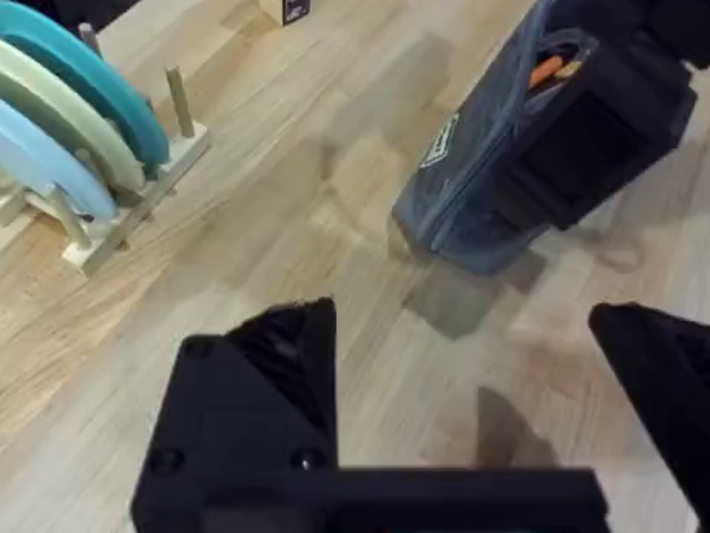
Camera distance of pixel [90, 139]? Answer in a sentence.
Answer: Pixel [90, 139] appears at a camera distance of 0.278 meters.
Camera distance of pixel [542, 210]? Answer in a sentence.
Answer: Pixel [542, 210] appears at a camera distance of 0.261 meters.
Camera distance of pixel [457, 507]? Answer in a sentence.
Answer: Pixel [457, 507] appears at a camera distance of 0.084 meters.
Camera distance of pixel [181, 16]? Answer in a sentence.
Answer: Pixel [181, 16] appears at a camera distance of 0.456 meters.
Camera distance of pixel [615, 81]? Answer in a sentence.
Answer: Pixel [615, 81] appears at a camera distance of 0.214 meters.
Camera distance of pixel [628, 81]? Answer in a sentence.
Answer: Pixel [628, 81] appears at a camera distance of 0.213 meters.
